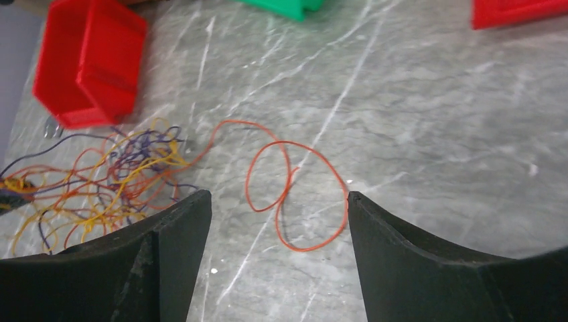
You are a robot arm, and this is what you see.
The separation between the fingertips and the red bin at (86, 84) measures 34 cm.
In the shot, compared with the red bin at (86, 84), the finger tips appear lower.
